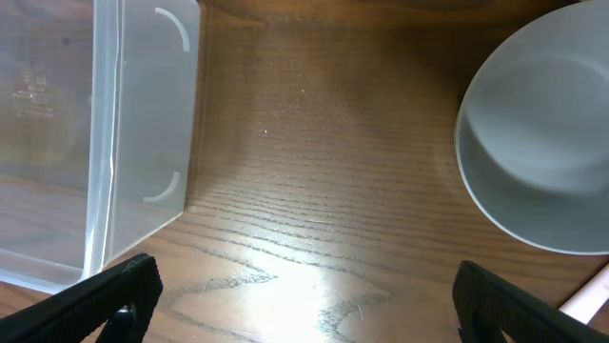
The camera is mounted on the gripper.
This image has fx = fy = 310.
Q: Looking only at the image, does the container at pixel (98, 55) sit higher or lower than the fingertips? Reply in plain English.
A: The container at pixel (98, 55) is higher in the image.
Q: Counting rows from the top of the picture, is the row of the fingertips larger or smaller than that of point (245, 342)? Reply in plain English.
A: The row number is smaller for the fingertips.
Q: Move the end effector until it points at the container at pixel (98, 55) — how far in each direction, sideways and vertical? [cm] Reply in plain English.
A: Correction is 9.7 cm to the left and 6.0 cm up.
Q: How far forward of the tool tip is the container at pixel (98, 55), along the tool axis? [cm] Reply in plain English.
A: Around 8.3 cm forward.
